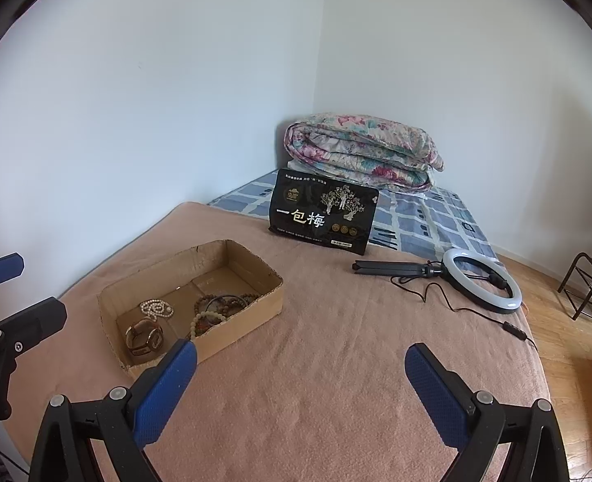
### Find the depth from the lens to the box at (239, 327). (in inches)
12.6 inches

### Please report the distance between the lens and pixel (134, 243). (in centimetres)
52.3 centimetres

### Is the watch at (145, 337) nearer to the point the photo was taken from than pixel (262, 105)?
yes

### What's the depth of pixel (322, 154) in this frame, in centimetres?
112.5 centimetres

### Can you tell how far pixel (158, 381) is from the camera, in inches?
2.8 inches

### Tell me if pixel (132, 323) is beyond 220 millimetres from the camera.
yes

